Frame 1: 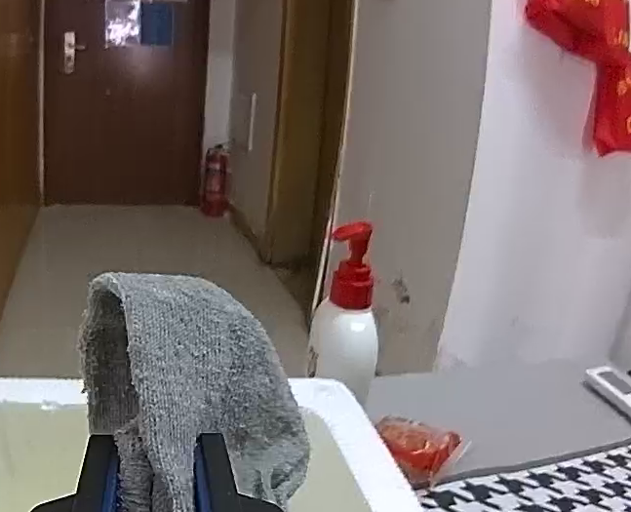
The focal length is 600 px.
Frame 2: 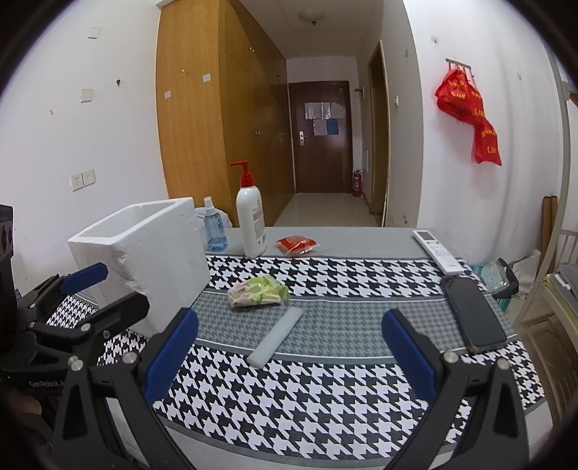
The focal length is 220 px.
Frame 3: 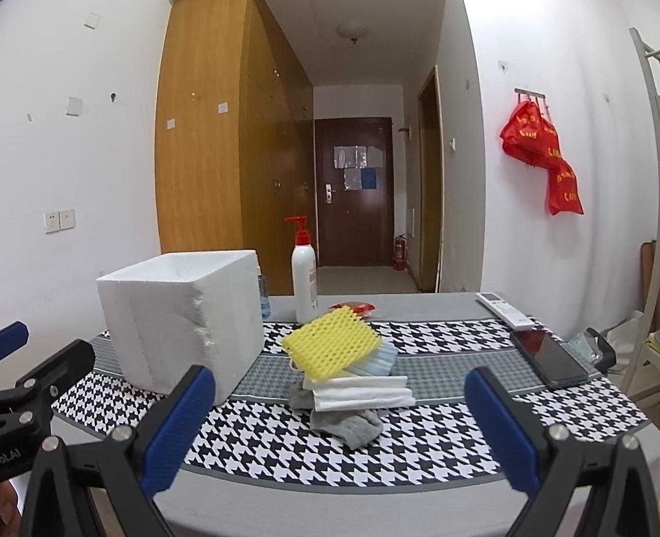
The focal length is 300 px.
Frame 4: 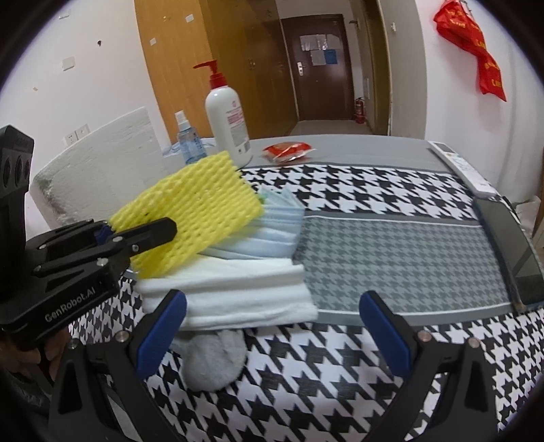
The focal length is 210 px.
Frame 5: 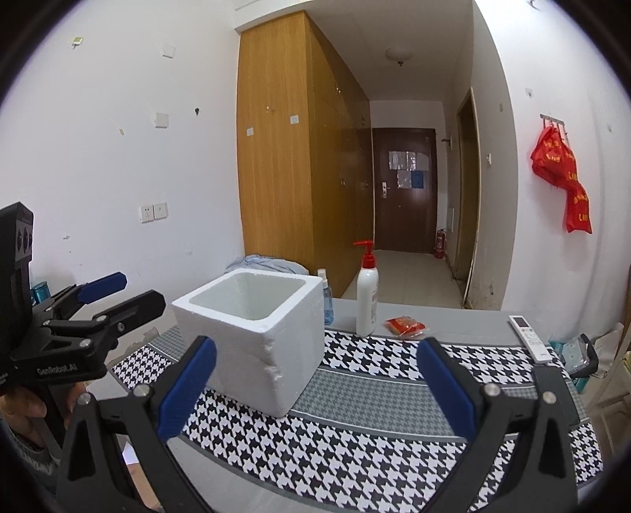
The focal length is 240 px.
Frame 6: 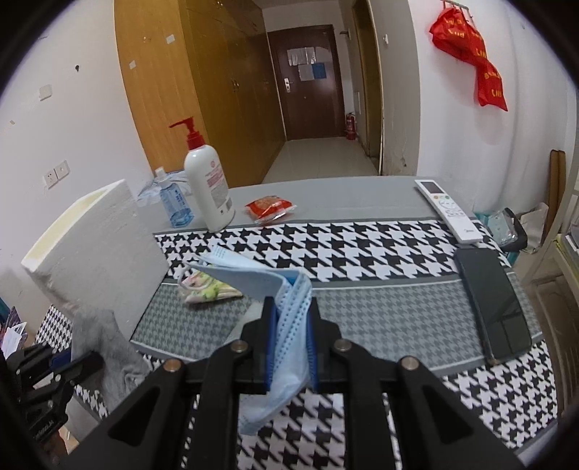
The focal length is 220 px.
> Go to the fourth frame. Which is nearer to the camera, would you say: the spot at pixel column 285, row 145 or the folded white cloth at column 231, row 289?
folded white cloth at column 231, row 289
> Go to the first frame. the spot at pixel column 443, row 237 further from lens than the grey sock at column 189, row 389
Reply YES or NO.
YES.
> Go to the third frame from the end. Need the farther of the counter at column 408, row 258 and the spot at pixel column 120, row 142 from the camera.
spot at pixel column 120, row 142
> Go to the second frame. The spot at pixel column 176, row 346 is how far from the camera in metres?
0.08
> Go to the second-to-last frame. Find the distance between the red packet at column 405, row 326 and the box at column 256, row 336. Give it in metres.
0.34
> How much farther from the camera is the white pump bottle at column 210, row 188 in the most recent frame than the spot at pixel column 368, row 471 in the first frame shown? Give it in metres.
0.12
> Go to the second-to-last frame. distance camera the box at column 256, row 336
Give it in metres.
0.25
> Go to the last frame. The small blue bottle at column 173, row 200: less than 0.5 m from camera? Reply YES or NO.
YES.
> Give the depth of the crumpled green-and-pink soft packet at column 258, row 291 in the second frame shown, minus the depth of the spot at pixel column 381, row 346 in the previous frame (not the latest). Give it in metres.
-0.13
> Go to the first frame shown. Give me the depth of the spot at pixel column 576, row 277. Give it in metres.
1.66
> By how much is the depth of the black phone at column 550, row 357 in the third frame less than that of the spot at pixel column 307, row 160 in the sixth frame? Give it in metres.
2.28
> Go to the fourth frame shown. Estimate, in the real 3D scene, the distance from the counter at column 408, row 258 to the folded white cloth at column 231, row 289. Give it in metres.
0.15
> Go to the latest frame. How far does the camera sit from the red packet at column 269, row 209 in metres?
0.35
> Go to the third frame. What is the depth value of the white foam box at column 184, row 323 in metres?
0.30
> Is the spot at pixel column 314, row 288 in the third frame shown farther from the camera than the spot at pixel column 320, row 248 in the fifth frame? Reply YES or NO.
NO.
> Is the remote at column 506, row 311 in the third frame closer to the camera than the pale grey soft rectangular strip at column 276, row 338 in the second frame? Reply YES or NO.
NO.
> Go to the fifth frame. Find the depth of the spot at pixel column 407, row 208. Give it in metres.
3.55
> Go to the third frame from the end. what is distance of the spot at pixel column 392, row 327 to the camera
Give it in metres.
0.07
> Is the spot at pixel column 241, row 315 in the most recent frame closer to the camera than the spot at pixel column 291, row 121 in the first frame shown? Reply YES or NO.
YES.
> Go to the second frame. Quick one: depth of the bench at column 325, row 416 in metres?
0.17
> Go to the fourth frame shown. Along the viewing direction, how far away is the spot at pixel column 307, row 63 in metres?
2.58
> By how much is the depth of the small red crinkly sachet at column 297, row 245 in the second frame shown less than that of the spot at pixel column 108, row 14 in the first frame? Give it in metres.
2.86
